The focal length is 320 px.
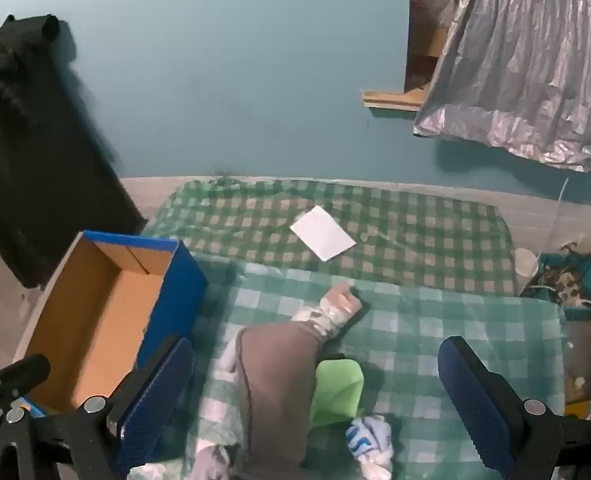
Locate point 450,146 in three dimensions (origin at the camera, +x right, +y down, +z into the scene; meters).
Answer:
(0.442, -0.272, 0.816)

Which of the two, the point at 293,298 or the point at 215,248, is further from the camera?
the point at 215,248

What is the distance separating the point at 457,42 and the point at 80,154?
4.079 ft

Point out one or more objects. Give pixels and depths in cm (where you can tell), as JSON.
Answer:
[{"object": "brown-grey cloth", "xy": [271, 383], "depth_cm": 34.9}, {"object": "light green cloth", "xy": [336, 391], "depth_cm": 32.9}, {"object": "blue-and-white rolled sock", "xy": [370, 442], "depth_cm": 29.5}, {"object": "white paper", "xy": [323, 233], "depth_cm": 95.0}, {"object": "green checked tablecloth", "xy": [432, 347]}, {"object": "patterned white sock", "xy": [334, 313], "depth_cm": 40.9}]

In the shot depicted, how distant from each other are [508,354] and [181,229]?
98.6 centimetres

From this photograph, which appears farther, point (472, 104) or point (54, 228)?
point (54, 228)

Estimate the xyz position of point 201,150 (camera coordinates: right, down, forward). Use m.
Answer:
(-0.320, -0.306, 1.028)

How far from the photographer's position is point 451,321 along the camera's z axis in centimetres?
41.4

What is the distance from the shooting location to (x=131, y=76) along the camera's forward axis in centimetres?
80.9

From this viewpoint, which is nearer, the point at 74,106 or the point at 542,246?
the point at 74,106

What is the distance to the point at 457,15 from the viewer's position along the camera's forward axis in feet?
1.579

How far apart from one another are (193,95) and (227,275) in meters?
0.622

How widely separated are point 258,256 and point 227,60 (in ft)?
1.889

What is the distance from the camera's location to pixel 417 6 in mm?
598

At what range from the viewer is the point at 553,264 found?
40.29 inches

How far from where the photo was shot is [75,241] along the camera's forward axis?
467 millimetres

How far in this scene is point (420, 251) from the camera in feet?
2.907

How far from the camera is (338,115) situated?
32.61 inches
